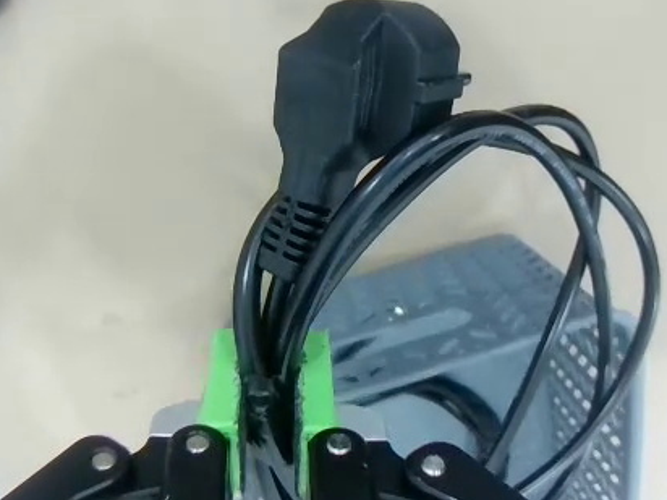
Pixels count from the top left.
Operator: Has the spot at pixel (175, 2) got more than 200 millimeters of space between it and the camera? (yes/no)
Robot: yes
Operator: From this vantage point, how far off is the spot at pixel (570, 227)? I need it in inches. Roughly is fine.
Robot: around 14 inches
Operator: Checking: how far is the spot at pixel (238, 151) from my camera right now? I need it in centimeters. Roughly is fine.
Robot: around 33 centimeters
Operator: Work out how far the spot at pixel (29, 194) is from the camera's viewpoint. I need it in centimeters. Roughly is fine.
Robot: around 33 centimeters
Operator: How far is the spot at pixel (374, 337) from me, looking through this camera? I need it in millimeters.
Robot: around 289 millimeters
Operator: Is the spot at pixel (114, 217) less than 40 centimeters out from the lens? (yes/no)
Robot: yes
